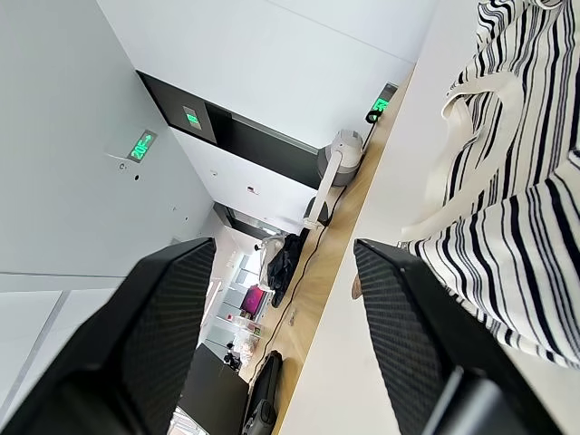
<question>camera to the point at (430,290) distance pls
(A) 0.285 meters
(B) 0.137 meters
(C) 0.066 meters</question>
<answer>C</answer>
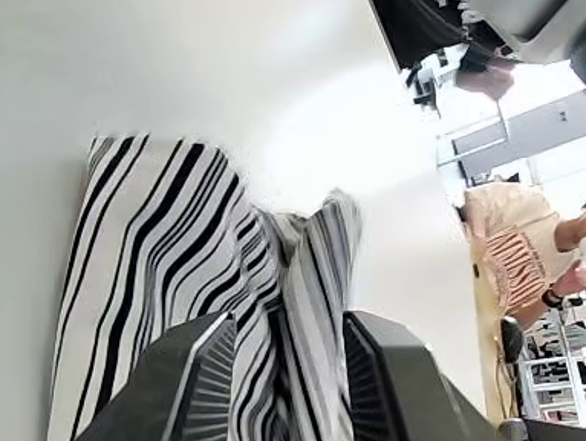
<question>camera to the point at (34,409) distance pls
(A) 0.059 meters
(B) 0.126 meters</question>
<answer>B</answer>
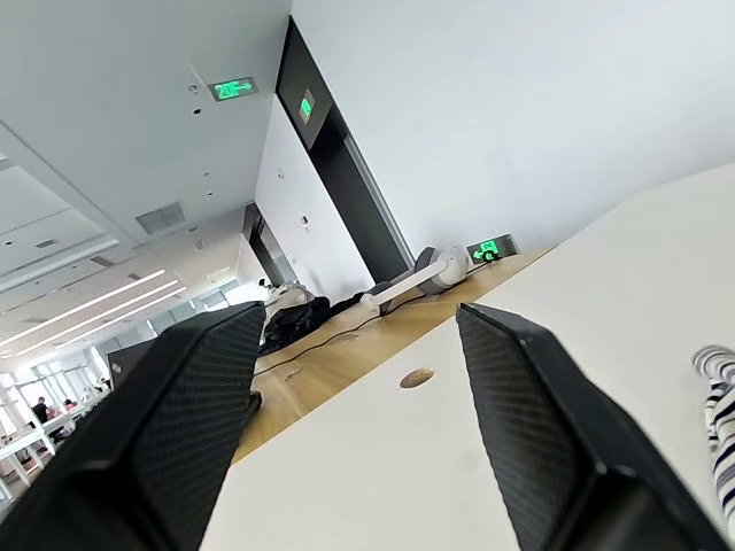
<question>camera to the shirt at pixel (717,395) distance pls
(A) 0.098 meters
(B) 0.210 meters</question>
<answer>B</answer>
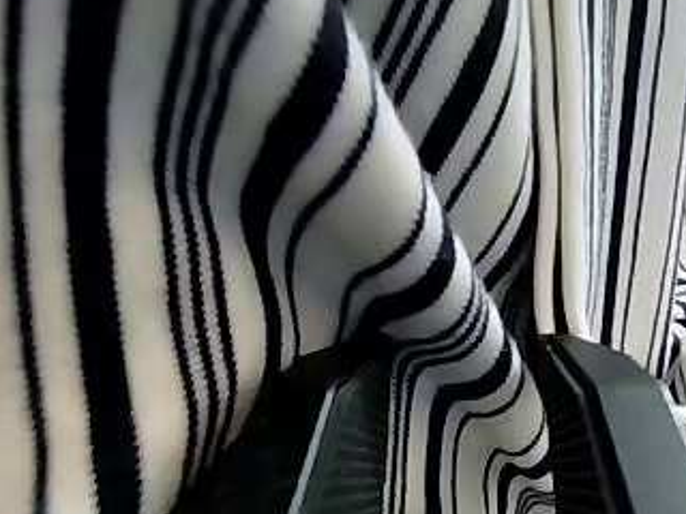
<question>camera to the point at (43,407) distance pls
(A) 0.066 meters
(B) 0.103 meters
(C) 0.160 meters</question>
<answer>A</answer>
